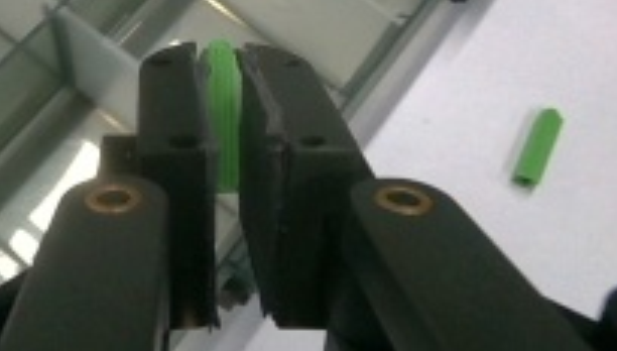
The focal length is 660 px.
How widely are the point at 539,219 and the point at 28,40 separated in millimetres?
145

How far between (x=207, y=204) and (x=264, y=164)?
0.010m

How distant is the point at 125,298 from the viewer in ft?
0.197

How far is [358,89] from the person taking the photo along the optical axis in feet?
0.500

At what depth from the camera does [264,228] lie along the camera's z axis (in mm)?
90

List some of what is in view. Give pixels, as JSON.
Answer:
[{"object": "green peg", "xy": [222, 107]}]

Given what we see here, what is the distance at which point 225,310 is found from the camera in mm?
168

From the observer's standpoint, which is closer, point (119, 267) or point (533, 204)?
point (119, 267)

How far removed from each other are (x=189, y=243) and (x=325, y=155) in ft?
0.067

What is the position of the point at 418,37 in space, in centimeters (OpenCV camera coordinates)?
(3.2, -4.2, 20.7)

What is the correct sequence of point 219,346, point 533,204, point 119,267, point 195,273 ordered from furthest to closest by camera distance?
point 533,204 → point 219,346 → point 195,273 → point 119,267

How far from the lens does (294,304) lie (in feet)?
0.296

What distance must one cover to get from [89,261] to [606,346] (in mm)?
51

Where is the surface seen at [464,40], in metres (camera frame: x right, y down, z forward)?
(0.046, -0.041, 0.211)

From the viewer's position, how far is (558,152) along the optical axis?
0.206 m

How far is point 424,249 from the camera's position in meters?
0.072

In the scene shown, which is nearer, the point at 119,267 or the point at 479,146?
the point at 119,267

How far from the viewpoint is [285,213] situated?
0.276 ft
